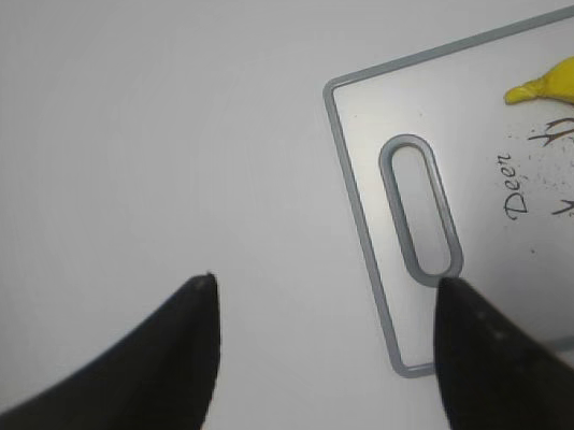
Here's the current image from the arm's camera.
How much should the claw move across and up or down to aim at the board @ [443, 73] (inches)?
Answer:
3.5 to the right, then 0.3 up
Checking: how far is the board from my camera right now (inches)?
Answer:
15.0
